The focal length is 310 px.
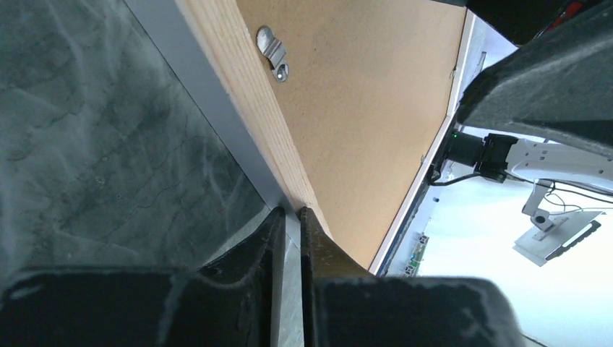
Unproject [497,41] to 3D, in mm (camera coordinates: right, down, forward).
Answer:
(447, -312, 718)

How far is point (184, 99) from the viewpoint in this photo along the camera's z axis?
0.095 m

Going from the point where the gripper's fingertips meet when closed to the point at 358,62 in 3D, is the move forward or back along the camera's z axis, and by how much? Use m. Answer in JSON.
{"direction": "forward", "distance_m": 0.027}

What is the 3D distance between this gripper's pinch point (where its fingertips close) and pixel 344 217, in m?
0.101

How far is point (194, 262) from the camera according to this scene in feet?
0.410

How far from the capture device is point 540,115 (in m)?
0.074

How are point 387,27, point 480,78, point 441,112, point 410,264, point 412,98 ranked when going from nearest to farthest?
point 480,78 < point 387,27 < point 412,98 < point 441,112 < point 410,264

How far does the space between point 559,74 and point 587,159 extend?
0.506 meters

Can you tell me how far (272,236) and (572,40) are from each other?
0.293 feet

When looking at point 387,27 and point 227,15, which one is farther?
point 387,27

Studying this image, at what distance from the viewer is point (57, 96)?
6.7 centimetres

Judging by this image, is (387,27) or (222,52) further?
(387,27)

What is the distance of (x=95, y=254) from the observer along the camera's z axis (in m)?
0.087

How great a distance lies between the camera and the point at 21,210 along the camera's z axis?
6.9 centimetres

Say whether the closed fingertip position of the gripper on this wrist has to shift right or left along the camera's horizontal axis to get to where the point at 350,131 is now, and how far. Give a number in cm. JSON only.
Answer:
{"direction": "right", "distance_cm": 3.4}

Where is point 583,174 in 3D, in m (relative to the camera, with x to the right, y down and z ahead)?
(0.390, -0.001, 0.433)

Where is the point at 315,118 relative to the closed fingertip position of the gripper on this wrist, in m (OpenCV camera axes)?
(0.011, -0.046, 0.005)

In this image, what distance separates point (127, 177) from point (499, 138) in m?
0.660

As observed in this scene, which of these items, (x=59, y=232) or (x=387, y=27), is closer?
(x=59, y=232)

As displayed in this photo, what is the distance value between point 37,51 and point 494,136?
68.0 centimetres

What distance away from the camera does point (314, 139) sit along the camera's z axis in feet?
0.526

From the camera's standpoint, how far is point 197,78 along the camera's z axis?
85 mm

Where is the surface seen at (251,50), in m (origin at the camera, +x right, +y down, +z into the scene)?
(-0.015, -0.034, 0.084)

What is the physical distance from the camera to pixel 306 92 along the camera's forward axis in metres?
0.140

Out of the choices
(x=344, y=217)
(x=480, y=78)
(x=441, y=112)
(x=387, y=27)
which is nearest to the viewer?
(x=480, y=78)

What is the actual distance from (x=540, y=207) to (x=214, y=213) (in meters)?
1.044

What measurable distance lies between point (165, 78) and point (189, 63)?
0.036 ft
